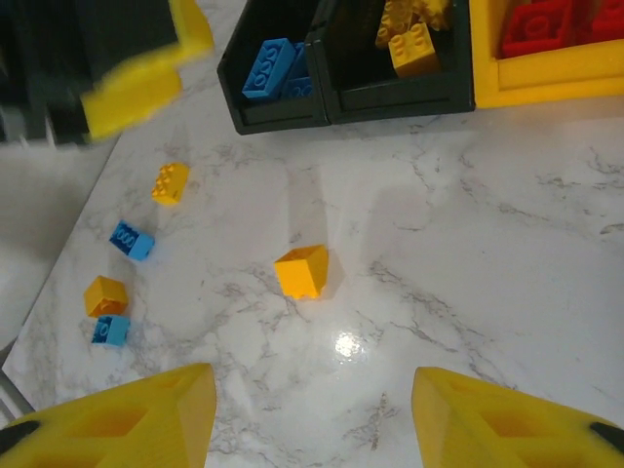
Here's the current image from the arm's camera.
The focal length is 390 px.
Input: between the bench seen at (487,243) and the loose yellow lego which is further from camera
Output: the loose yellow lego
Input: What's the grasp width for the loose yellow lego?
Output: 0.040m
